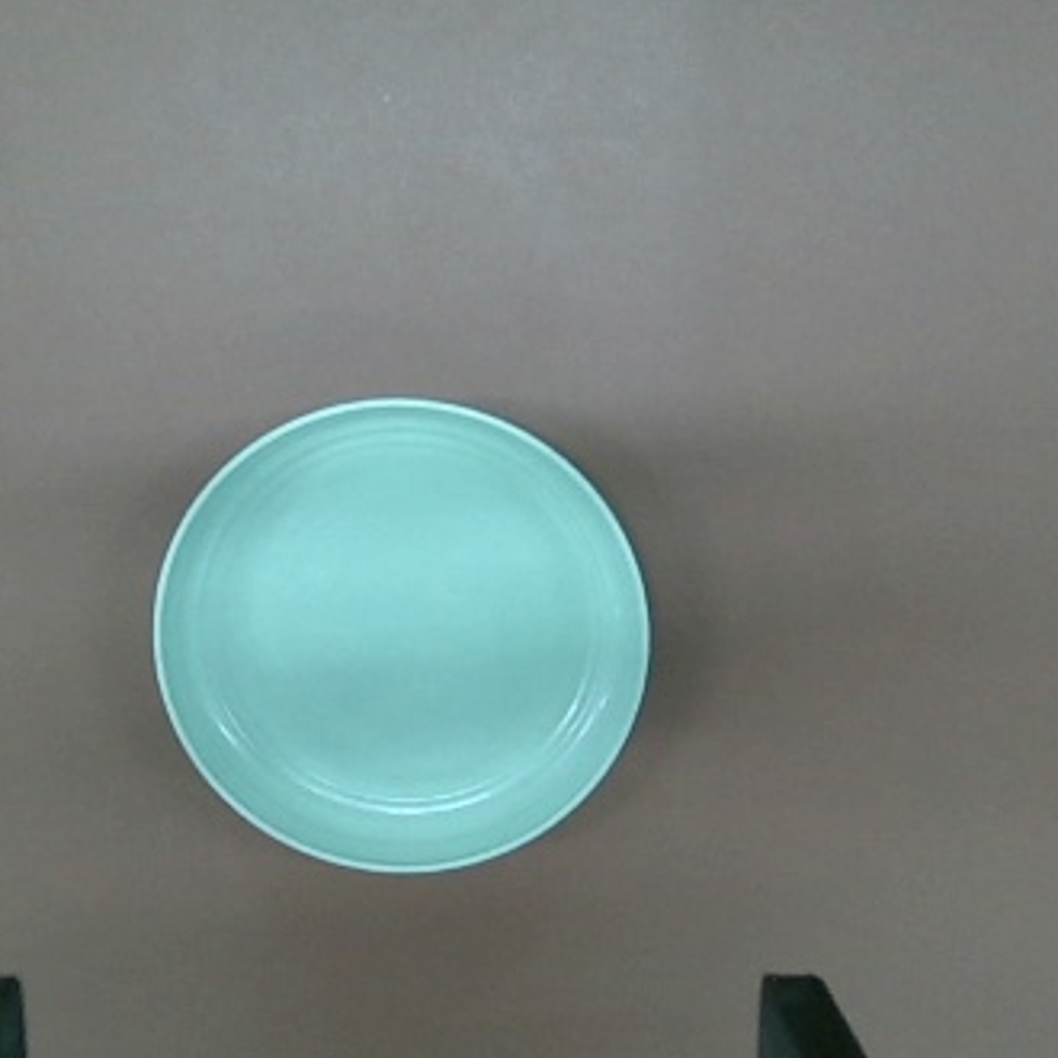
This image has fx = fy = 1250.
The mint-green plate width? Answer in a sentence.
For the mint-green plate, the width is 7.7 inches.
